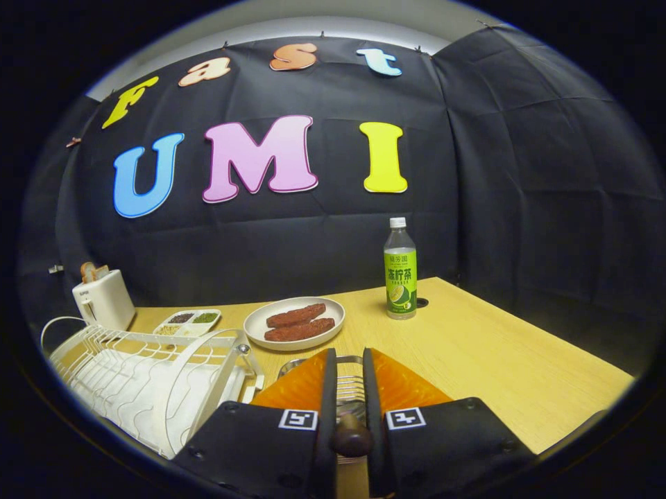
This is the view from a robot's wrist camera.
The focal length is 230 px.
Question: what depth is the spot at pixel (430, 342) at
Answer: 30.0 centimeters

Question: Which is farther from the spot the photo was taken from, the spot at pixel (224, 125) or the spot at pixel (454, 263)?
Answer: the spot at pixel (454, 263)

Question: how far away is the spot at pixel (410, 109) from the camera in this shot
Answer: 66.7 centimeters

